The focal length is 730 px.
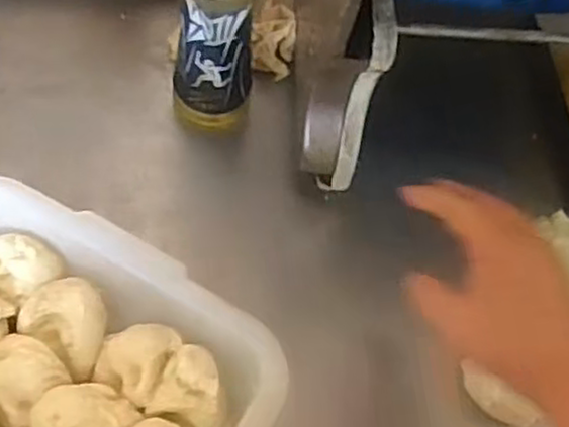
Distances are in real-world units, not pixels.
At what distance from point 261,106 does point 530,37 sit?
23.7cm

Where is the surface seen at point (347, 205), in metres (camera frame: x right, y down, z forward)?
(0.053, -0.007, 0.641)

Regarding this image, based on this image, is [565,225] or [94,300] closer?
[94,300]

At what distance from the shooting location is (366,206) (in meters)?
0.636

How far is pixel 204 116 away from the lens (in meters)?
0.649

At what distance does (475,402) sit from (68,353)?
0.285 metres

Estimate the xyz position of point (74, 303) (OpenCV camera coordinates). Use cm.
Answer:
(-14.2, 6.1, 48.7)

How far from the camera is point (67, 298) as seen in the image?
0.493m

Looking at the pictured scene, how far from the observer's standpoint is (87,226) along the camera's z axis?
47.6cm

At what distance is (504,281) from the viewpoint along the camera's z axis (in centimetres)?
39.4

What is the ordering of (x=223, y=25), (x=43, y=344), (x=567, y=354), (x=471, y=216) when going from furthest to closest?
(x=223, y=25), (x=43, y=344), (x=471, y=216), (x=567, y=354)

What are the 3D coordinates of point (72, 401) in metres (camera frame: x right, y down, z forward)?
(-0.131, 0.116, 0.450)

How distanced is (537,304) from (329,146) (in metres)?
0.229

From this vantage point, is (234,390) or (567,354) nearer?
(567,354)

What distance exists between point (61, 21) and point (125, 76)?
0.311 ft

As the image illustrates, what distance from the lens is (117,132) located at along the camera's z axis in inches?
25.60

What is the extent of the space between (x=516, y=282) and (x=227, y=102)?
1.034 feet

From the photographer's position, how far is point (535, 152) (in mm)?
741

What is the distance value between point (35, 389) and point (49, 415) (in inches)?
0.85

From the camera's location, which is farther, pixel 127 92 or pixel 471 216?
pixel 127 92

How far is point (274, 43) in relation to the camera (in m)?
0.669

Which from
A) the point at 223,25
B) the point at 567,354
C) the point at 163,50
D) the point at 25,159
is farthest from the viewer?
the point at 163,50

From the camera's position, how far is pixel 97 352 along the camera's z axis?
0.490 metres
